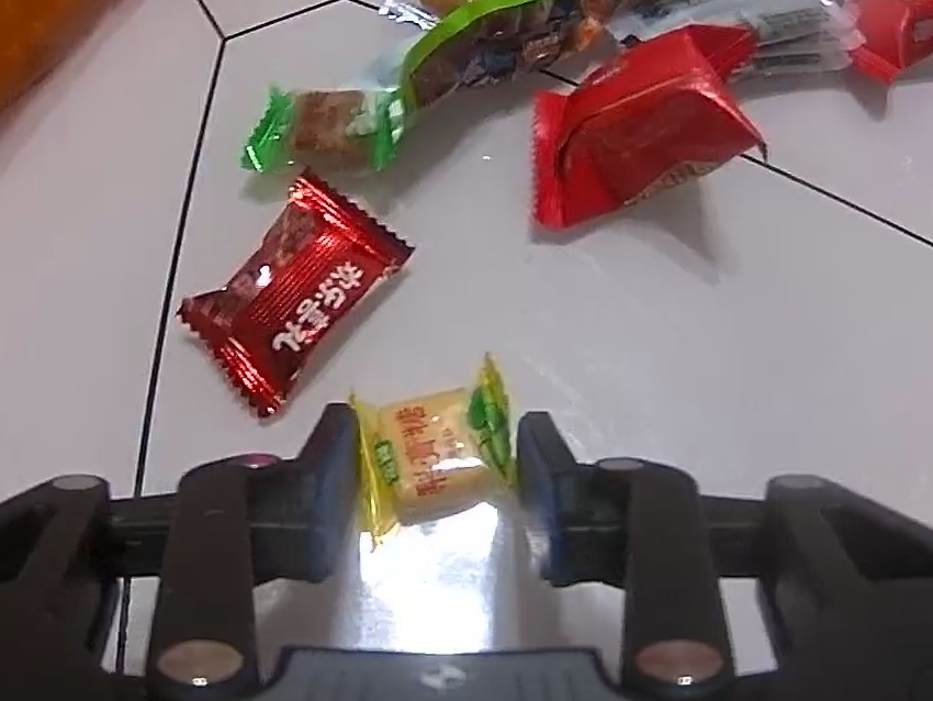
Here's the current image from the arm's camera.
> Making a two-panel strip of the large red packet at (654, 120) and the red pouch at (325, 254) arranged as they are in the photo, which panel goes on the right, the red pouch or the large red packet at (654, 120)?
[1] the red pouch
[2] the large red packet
2
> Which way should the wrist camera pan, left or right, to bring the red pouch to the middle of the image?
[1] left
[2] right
1
